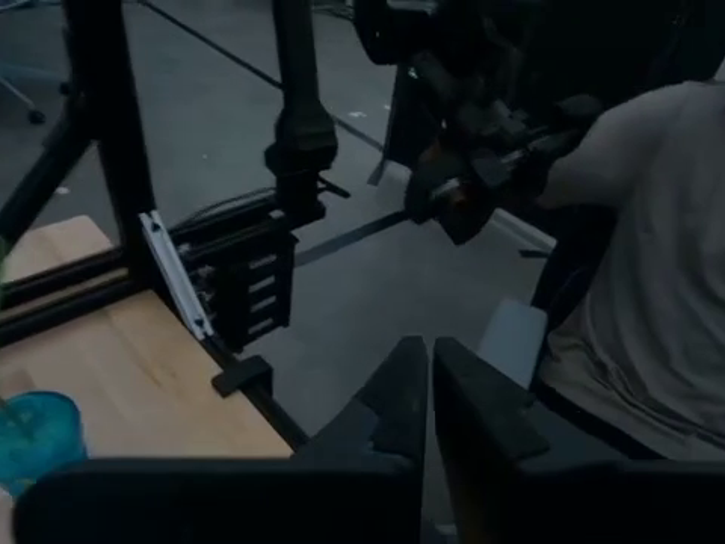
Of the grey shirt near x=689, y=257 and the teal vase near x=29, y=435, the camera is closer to the teal vase.
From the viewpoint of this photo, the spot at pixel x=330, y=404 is 147.9 centimeters away.
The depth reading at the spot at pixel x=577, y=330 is 84.5 centimeters.
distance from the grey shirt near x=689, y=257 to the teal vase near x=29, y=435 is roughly 73.4 centimeters
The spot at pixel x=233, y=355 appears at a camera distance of 54.5 centimeters.
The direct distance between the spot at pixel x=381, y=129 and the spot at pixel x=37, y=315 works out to 260.8 centimeters.
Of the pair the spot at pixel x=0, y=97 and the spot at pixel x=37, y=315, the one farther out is the spot at pixel x=0, y=97.
